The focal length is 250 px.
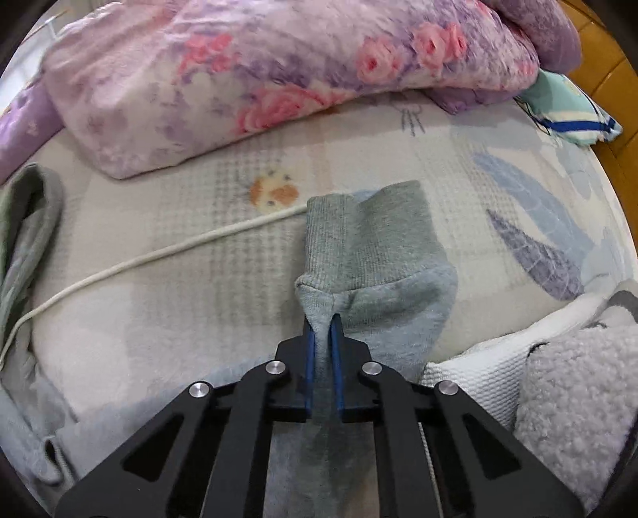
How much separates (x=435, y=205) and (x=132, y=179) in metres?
0.257

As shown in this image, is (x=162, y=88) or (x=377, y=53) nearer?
(x=162, y=88)

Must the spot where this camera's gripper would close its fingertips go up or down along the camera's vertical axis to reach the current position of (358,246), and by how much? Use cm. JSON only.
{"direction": "up", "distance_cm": 4.3}

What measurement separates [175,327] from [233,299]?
42mm

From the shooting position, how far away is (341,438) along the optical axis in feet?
0.362

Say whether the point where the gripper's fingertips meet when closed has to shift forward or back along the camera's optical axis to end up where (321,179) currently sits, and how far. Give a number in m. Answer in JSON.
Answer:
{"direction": "forward", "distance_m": 0.042}

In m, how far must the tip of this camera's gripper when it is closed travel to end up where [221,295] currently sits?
0.061

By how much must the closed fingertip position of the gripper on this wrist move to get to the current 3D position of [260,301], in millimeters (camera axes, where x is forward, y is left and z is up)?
(7, 35, 12)

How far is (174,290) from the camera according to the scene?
0.439 ft

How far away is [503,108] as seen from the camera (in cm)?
25.5

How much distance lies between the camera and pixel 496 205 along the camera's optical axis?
0.612 ft

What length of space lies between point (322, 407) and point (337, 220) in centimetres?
10.6

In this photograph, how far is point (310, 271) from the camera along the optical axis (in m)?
0.129

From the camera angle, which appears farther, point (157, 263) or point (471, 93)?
point (471, 93)

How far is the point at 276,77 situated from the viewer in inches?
5.84

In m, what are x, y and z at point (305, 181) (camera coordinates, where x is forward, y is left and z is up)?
(0.169, 0.010, 0.056)

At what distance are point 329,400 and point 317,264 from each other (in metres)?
0.072

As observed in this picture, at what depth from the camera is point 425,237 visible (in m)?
0.133

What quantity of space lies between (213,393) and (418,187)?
163 mm

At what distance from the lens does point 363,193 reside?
0.170m

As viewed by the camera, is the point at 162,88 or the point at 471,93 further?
the point at 471,93

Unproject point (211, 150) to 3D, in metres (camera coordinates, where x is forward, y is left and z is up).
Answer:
(0.176, 0.090, 0.090)

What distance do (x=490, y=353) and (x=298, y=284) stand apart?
0.398ft

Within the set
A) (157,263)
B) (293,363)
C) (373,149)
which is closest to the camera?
(293,363)

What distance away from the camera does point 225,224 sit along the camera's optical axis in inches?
6.00

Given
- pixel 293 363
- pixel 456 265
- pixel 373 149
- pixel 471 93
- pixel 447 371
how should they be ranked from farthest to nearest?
pixel 471 93, pixel 373 149, pixel 456 265, pixel 447 371, pixel 293 363

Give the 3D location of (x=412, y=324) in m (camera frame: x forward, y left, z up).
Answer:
(0.120, -0.049, -0.035)
